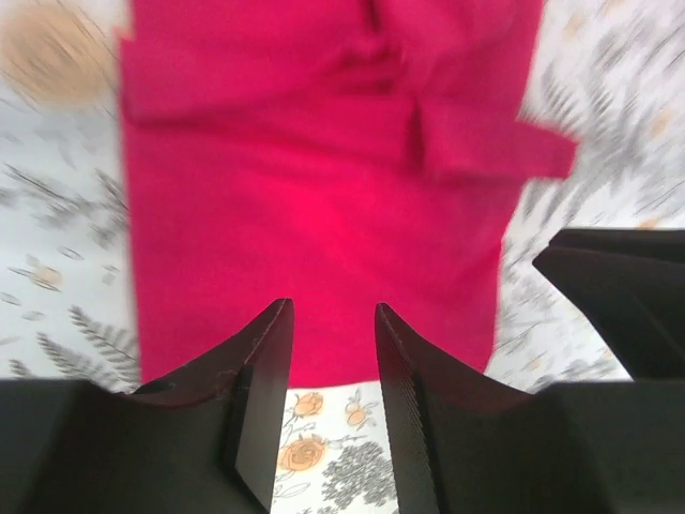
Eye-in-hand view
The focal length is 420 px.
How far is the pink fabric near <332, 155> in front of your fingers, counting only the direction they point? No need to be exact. ~8 centimetres
